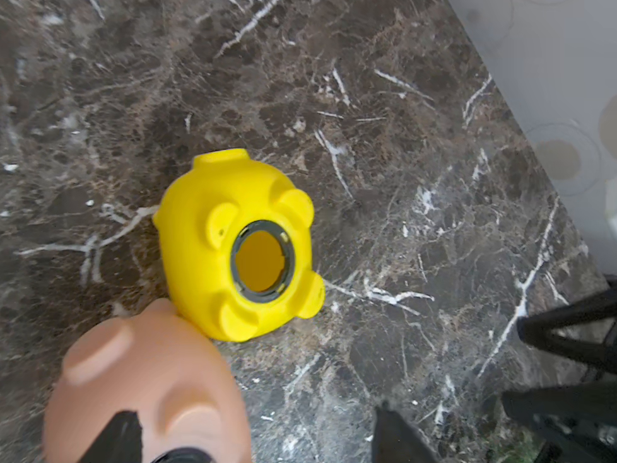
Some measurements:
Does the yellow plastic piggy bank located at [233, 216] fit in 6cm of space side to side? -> No
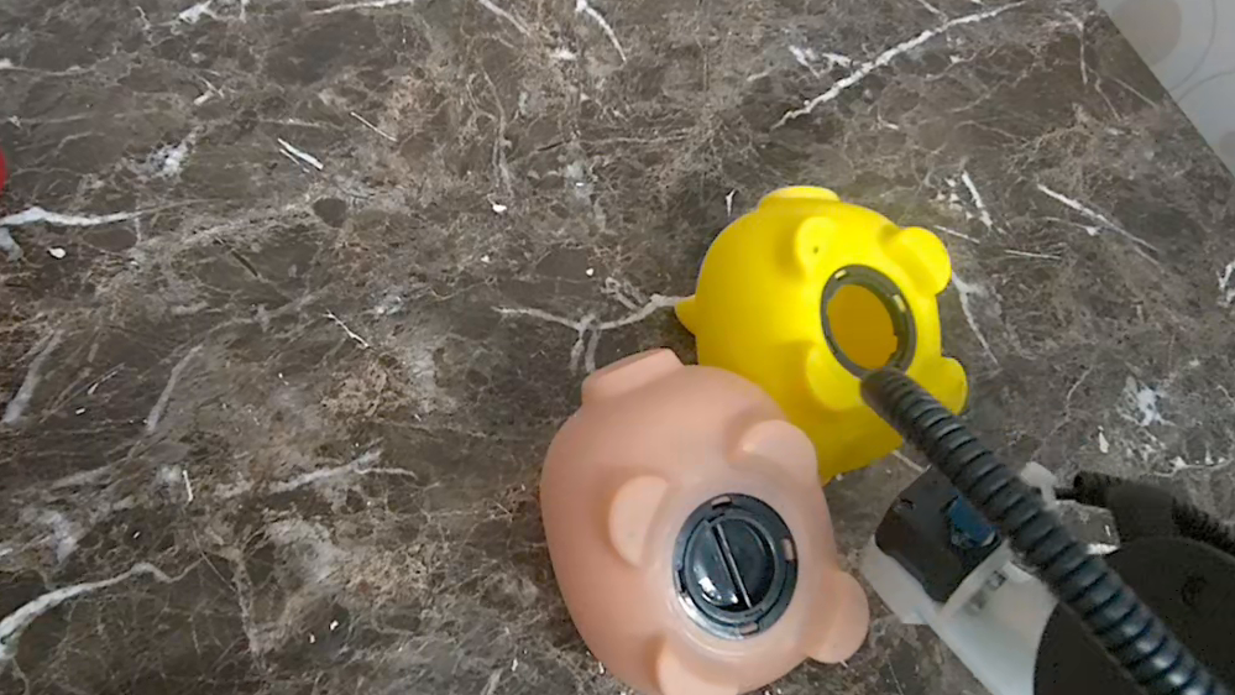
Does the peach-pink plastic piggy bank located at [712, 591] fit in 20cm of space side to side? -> Yes
